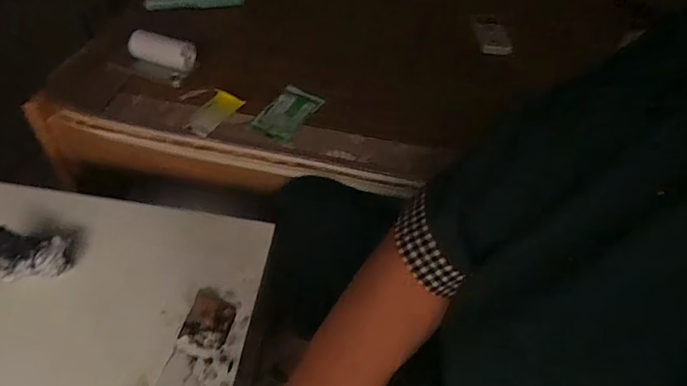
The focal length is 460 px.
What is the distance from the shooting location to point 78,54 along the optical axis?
682 millimetres

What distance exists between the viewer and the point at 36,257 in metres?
0.450

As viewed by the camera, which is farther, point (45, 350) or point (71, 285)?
point (71, 285)

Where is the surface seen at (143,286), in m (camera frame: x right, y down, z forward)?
(-0.214, 0.099, 0.477)

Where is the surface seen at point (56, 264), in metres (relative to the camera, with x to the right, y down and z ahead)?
(-0.298, 0.074, 0.456)

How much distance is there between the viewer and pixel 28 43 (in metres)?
0.664

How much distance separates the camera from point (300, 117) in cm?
65.8

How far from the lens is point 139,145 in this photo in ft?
2.167

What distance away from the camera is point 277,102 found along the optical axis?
0.678 metres

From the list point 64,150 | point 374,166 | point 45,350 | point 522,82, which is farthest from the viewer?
point 522,82

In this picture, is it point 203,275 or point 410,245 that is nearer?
point 410,245

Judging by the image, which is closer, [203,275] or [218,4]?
[203,275]

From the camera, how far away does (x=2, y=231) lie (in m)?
0.439

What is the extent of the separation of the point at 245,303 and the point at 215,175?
260 millimetres

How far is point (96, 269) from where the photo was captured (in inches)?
19.07

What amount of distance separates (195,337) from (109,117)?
0.370m

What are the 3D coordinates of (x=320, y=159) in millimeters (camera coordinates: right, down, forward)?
(-33, -47, 622)

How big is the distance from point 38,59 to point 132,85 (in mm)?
172

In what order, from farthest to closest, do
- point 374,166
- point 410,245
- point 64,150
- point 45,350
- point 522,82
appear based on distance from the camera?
1. point 522,82
2. point 64,150
3. point 374,166
4. point 45,350
5. point 410,245

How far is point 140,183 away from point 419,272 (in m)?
0.563

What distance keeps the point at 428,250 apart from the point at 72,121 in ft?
1.923

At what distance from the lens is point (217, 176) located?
2.203 feet

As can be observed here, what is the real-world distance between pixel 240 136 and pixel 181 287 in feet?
0.769
